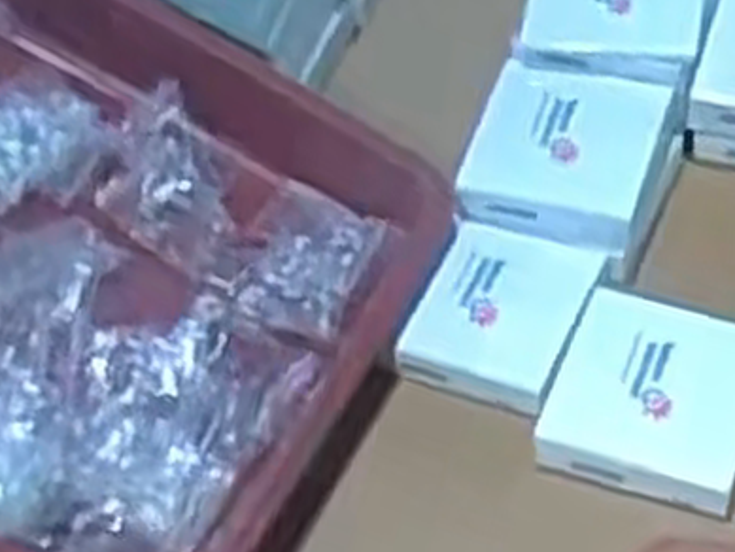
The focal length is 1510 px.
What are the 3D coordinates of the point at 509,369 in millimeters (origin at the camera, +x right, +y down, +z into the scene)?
(62, 41, 653)

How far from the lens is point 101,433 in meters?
0.643

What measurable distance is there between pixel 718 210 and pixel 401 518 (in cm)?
24.8

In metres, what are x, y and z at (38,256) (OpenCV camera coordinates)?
(-0.142, -0.008, 0.669)

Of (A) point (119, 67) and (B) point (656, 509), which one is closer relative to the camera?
(B) point (656, 509)

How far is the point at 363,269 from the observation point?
27.44 inches

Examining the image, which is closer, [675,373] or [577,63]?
[675,373]

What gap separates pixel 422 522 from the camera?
0.644m

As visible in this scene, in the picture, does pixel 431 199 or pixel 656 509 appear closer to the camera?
pixel 656 509

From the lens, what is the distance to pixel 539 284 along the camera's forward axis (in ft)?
2.224

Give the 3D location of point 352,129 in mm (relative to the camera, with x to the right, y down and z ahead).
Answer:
(-7, -67, 696)

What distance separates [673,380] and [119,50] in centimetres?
30.2

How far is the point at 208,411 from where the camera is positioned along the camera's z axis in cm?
66.1

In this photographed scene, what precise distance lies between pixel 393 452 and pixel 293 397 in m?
0.051

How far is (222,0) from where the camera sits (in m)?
0.711

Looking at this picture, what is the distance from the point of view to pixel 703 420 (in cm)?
61.8

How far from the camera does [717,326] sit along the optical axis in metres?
0.640

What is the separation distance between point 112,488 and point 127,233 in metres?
0.124

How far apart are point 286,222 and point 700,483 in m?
0.224

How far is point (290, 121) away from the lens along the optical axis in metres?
0.712

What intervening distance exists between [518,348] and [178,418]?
150 mm
